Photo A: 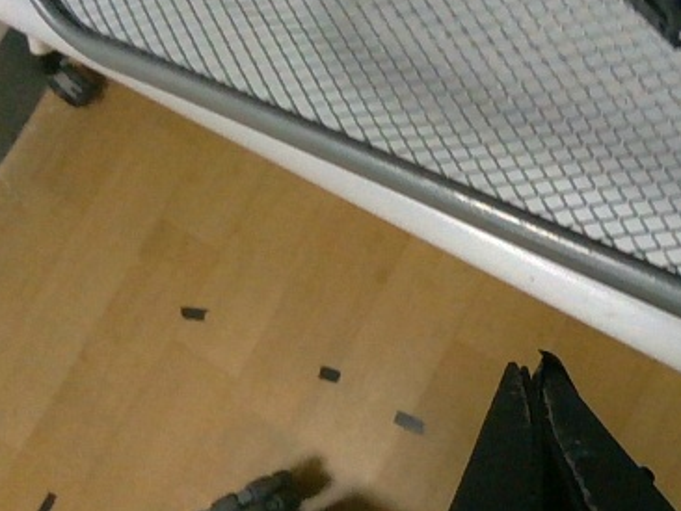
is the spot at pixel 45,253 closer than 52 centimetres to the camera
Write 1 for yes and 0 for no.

0

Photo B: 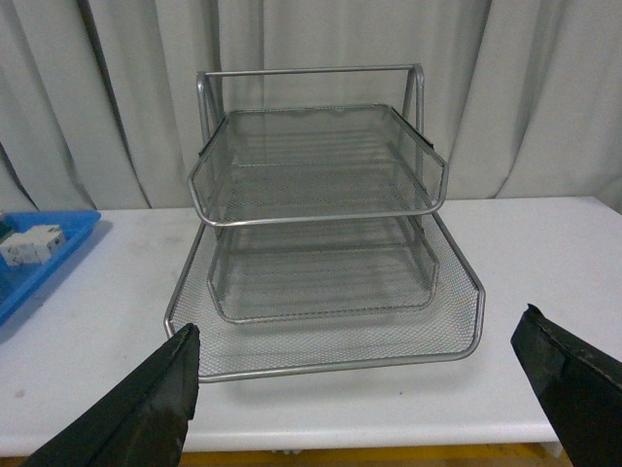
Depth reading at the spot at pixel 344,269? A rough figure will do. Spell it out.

fifty-eight centimetres

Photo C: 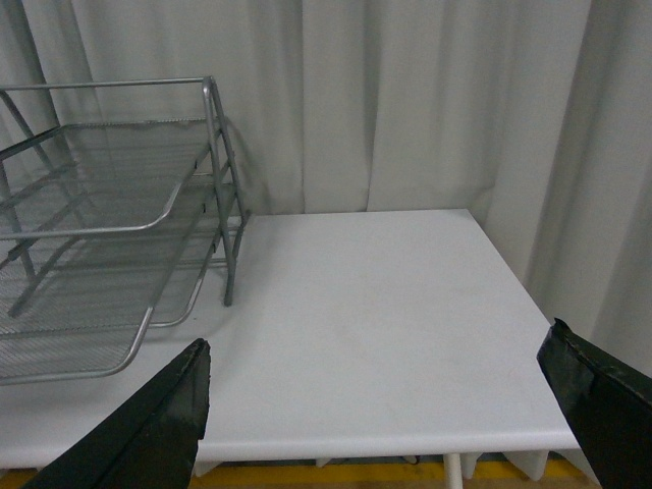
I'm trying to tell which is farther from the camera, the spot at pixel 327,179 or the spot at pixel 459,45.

the spot at pixel 327,179

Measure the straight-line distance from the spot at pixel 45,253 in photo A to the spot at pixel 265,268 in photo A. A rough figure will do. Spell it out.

thirty-nine centimetres

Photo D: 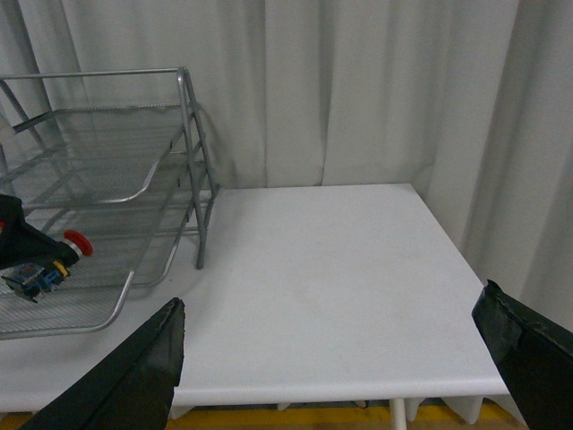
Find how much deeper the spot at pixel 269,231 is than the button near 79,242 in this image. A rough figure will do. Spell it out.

twenty-three centimetres

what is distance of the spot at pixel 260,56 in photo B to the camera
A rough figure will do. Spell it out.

sixty-one centimetres

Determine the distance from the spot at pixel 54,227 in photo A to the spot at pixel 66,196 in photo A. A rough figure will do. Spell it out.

five centimetres

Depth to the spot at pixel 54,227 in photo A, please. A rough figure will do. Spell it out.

one hundred twenty-five centimetres

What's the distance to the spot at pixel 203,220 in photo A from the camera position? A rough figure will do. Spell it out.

one hundred sixteen centimetres

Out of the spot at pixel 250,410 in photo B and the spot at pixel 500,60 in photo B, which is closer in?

the spot at pixel 250,410 in photo B

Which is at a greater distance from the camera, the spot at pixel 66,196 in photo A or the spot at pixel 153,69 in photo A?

the spot at pixel 66,196 in photo A

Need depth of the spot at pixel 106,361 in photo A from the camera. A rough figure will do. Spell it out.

one hundred eighteen centimetres

